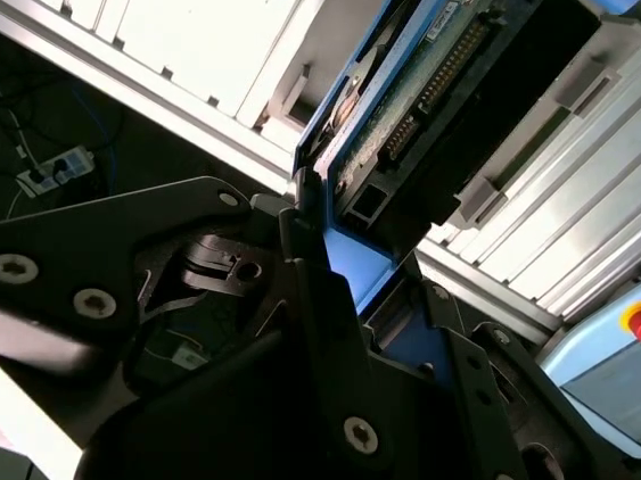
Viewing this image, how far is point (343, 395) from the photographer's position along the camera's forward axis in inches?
2.77

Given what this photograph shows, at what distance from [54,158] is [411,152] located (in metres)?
1.36

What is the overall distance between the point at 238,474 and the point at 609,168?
1.393 ft

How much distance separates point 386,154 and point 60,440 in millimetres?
99

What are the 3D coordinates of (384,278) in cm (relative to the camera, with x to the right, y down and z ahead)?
(1.9, 1.1, 13.2)

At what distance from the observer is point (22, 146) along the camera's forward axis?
1.22 m

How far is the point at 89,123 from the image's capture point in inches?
47.04

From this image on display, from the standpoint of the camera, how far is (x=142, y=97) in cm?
35.1

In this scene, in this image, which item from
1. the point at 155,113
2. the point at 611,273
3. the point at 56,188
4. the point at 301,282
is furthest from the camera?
the point at 56,188

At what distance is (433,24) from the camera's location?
0.424 ft

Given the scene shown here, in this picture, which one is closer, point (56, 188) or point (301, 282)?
point (301, 282)

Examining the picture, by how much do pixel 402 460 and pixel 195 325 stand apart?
1.53 metres

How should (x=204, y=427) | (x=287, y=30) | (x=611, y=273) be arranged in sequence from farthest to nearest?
(x=611, y=273) → (x=287, y=30) → (x=204, y=427)

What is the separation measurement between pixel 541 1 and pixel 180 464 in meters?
0.12

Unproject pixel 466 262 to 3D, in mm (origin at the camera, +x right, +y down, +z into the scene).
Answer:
(139, 21, 433)

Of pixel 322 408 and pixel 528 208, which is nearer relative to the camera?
pixel 322 408

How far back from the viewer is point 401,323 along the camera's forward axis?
0.413ft

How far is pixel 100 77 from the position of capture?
34.3 centimetres

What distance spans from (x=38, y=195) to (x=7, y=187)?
92mm

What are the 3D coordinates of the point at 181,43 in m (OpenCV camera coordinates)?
(-0.104, -0.146, 0.333)

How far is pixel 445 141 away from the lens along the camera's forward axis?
0.12 metres

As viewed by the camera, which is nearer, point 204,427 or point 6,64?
point 204,427

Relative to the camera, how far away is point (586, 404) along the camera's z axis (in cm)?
48.7
